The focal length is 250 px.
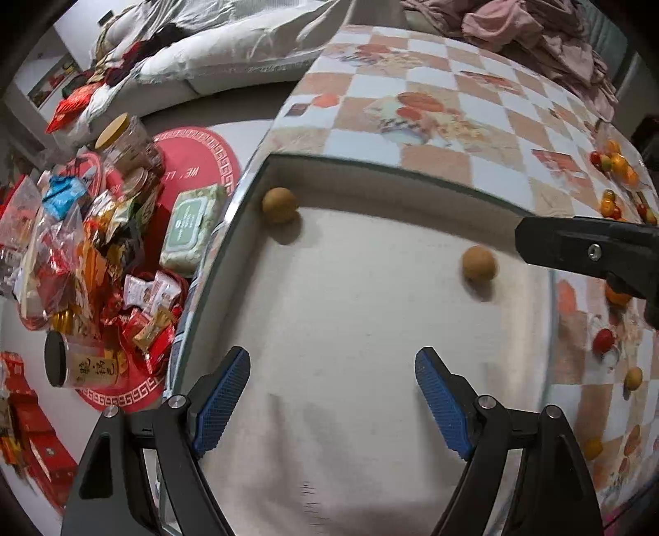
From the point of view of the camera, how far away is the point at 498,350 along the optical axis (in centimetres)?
13.7

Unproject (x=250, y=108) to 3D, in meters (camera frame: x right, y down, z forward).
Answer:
(-0.413, -0.874, 1.017)

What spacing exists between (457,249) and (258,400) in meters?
0.165

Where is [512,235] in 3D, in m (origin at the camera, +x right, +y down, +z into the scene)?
(0.136, -0.035, 0.155)

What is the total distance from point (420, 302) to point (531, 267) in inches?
4.05

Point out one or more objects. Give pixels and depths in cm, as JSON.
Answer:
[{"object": "brown fruit", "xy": [279, 205], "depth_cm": 16.1}, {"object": "metal tray", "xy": [364, 302], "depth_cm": 15.5}]

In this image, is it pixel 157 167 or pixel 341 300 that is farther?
pixel 157 167

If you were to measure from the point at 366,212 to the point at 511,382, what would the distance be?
6.20 inches

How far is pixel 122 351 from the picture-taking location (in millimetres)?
356

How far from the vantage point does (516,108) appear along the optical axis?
0.690 feet

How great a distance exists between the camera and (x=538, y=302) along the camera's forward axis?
146 mm

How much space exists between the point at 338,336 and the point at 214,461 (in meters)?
0.125

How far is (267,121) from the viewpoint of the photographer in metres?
0.972

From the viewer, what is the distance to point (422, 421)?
0.419 feet

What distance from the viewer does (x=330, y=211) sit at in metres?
0.177

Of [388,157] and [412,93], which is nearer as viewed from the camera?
[388,157]

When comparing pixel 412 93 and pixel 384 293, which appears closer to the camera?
pixel 384 293

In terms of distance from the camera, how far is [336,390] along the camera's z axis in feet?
0.456
